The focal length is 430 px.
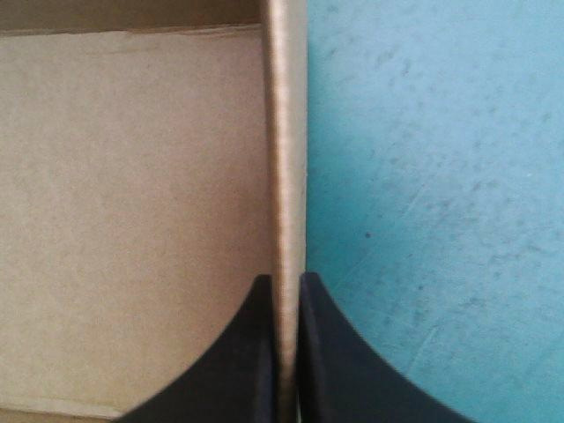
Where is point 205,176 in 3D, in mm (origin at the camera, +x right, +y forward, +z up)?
(-32, 187, 6)

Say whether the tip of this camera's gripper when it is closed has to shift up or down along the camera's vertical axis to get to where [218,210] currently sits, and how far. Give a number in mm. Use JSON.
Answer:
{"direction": "up", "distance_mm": 24}

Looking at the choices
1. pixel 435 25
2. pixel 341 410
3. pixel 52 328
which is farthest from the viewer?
pixel 52 328

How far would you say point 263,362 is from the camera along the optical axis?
0.253ft

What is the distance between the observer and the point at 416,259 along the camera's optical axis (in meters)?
0.185

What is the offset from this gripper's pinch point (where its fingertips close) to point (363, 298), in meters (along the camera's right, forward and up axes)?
(0.035, 0.068, -0.015)

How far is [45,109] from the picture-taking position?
192 mm

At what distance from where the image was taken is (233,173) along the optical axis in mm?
185

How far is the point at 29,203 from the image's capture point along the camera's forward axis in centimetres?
19.9

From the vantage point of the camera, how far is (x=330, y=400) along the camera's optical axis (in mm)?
65

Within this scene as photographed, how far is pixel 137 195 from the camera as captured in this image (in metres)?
0.192

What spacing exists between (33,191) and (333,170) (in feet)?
0.442

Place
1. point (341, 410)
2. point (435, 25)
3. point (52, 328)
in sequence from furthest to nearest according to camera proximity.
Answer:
point (52, 328) → point (435, 25) → point (341, 410)

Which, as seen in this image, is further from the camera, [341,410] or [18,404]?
[18,404]

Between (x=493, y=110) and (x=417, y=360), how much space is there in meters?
0.109

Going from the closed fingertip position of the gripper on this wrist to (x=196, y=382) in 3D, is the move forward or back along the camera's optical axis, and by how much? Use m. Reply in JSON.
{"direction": "back", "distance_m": 0.052}

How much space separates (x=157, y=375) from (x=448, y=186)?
0.154 m

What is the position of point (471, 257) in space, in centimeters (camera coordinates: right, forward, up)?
(7.9, 18.2, -2.8)

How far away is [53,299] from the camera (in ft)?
0.670

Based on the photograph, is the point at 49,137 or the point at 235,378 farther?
the point at 49,137

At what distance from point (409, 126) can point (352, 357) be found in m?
0.123

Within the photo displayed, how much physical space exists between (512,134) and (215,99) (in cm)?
12.1

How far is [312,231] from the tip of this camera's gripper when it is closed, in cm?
7.1

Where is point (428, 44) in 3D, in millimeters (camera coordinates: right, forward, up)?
(59, 176, 59)

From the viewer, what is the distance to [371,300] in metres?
0.190

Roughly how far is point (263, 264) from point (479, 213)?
0.092 m

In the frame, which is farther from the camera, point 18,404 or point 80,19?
point 18,404
